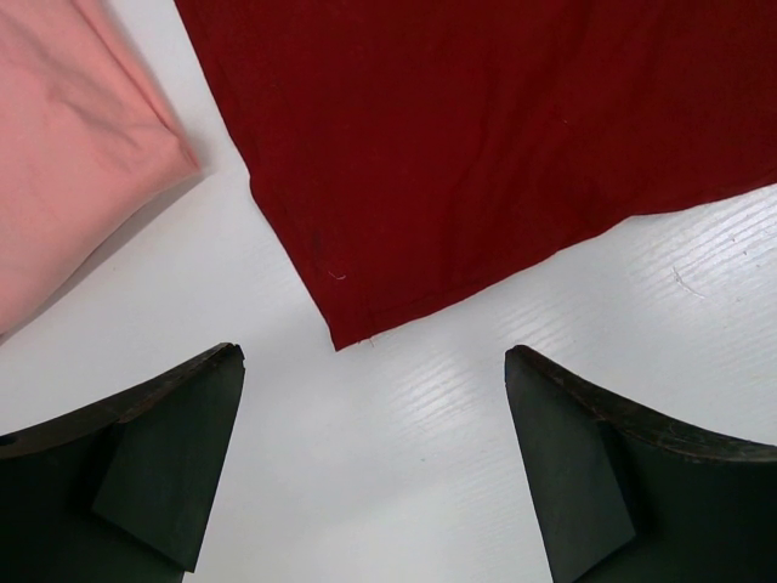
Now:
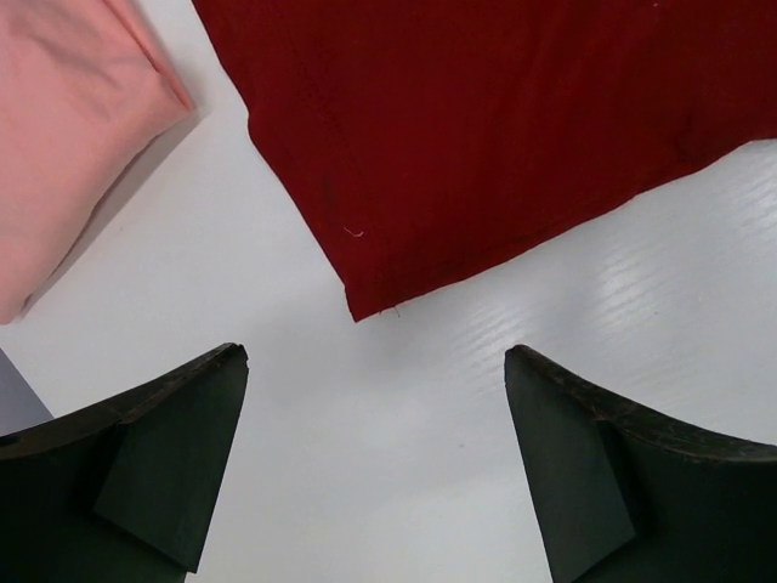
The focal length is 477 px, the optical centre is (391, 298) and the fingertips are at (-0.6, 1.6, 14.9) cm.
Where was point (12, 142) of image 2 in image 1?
[30, 188]
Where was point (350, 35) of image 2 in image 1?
[342, 122]
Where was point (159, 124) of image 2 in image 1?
[172, 179]
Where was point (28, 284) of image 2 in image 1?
[11, 318]
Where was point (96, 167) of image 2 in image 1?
[110, 212]
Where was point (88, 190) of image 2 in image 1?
[97, 231]
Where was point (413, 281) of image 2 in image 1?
[387, 316]
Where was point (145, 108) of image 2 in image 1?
[163, 166]
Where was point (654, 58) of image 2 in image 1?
[566, 156]
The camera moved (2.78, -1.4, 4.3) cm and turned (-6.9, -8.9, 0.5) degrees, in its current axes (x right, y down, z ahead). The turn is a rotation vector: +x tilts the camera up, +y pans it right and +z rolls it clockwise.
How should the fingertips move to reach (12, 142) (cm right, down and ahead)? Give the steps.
In image 1: (30, 188)
Lens distortion: small
Without the rotation = (30, 188) rotated by (6.9, 8.9, -0.5) degrees = (125, 142)
Shift in x = 125 − 12 = 113 px
Pixels from centre = 125 − 391 = -266 px
Depth = (focal length × move right − pixels from centre × move ahead) ÷ shift = (477 × 2.78 − (-266) × 4.3) ÷ 113 = (1326.06 − (-1143.8)) ÷ 113 = 2469.86 ÷ 113 = 21.9 cm
Right of the camera ≈ -17.7 cm
Down from the camera ≈ -7.2 cm
From the fingertips = (right, down, depth) − fingertips = (-17.7, -7.2, 21.9) − (-0.6, 1.6, 14.9) = (-17.1, -8.8, 7.0) cm
Between the fingers? no
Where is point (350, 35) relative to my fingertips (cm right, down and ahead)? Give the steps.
In image 1: (342, 122)
Lens distortion: small
Without the rotation = (342, 122) rotated by (6.9, 8.9, -0.5) degrees = (414, 54)
Shift in x = 414 − 350 = 64 px
Pixels from centre = 414 − 391 = 23 px
Depth = (focal length × move right − pixels from centre × move ahead) ÷ shift = (477 × 2.78 − 23 × 4.3) ÷ 64 = (1326.06 − 98.9) ÷ 64 = 1227.16 ÷ 64 = 19.2 cm
Right of the camera = (x − centre x) × depth ÷ focal length = (350 − 391) × 19.2 ÷ 477 = -1.7 cm
Down from the camera = (y − centre y) × depth ÷ focal length = (35 − 298) × 19.2 ÷ 477 = -10.6 cm
From the fingertips = (right, down, depth) − fingertips = (-1.7, -10.6, 19.2) − (-0.6, 1.6, 14.9) = (-1.1, -12.2, 4.3) cm
Between the fingers? no
